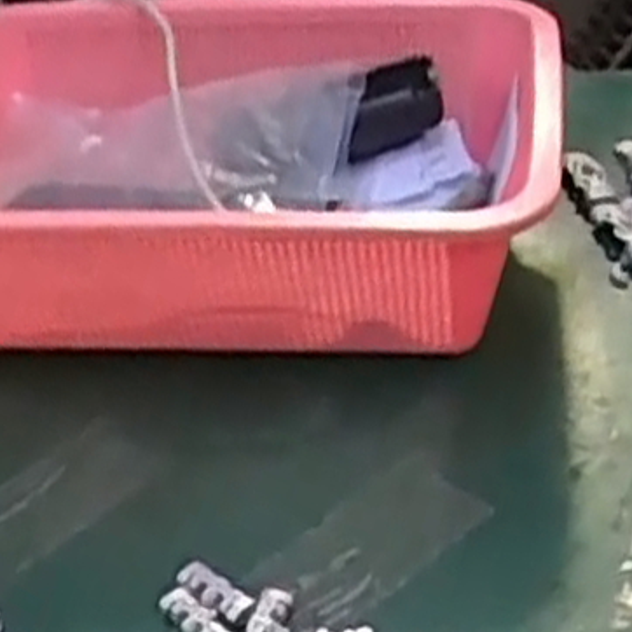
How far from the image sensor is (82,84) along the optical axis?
2.162 ft

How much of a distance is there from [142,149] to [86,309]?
0.108 metres

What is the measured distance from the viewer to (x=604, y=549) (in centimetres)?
43.8

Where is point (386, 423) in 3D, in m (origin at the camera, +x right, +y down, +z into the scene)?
(0.027, 0.041, 0.500)

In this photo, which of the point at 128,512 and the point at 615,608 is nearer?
the point at 615,608

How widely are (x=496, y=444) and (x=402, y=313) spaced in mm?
62

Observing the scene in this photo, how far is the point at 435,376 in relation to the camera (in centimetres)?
52.5

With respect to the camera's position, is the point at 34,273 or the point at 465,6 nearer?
the point at 34,273

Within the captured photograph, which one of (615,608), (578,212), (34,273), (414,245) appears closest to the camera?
(615,608)

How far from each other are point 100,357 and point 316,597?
168 millimetres

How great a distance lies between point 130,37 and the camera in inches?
25.19

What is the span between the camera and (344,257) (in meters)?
0.485

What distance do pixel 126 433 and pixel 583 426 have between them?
0.569 ft

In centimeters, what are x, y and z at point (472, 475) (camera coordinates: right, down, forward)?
(5.7, 5.8, 47.8)

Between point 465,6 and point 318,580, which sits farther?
point 465,6

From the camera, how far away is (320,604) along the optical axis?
427mm

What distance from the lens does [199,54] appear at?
25.42 inches

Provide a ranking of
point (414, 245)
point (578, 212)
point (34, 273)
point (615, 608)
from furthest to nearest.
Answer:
point (578, 212) > point (34, 273) > point (414, 245) > point (615, 608)

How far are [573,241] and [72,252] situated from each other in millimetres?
229

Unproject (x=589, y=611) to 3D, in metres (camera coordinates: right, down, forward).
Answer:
(0.087, 0.094, 0.414)

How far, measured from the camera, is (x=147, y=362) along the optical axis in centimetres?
54.8

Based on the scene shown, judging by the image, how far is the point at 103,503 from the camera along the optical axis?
0.479 m

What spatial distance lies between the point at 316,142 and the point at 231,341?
3.87 inches
